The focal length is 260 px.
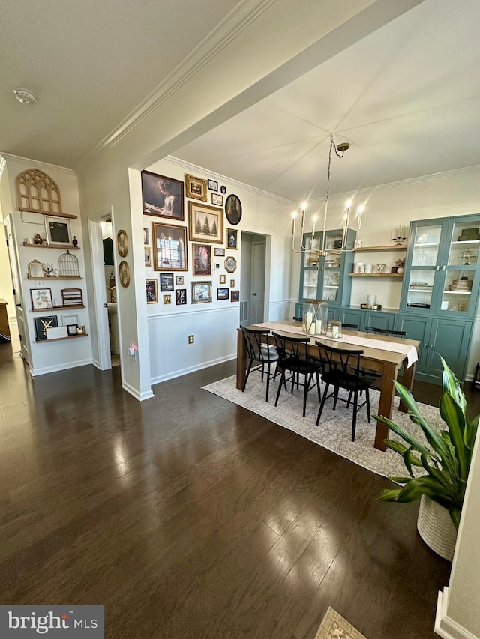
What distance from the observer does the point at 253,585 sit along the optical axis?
4.18ft

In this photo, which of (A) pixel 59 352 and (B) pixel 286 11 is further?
(A) pixel 59 352

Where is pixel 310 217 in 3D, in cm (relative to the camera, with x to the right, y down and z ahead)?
(136, -195, 501)

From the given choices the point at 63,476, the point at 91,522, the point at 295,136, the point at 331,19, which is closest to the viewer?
the point at 331,19

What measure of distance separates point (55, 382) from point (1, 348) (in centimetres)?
250

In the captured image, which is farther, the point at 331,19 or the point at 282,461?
the point at 282,461

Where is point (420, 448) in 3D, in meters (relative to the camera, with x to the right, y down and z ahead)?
(0.98, 0.70, 1.42)

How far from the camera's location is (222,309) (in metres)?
4.32

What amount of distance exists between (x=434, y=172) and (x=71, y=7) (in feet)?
13.9

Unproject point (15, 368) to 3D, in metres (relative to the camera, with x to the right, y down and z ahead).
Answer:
(-3.44, 0.75, 4.01)

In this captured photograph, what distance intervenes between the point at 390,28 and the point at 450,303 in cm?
338

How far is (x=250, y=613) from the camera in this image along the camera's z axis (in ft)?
3.81

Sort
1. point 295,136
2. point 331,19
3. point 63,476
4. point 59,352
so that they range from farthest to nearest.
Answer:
point 59,352, point 295,136, point 63,476, point 331,19

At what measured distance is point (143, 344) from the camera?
3023 mm

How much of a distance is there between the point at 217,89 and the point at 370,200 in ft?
11.6

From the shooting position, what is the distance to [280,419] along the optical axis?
2.72 m

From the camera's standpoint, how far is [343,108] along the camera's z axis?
7.17 feet

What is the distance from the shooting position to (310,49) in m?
1.23

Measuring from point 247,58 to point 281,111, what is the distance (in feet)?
2.84

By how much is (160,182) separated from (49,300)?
2311 mm

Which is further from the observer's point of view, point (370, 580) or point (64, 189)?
point (64, 189)

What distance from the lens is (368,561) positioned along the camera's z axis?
1.38 meters

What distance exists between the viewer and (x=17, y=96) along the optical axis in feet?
6.85
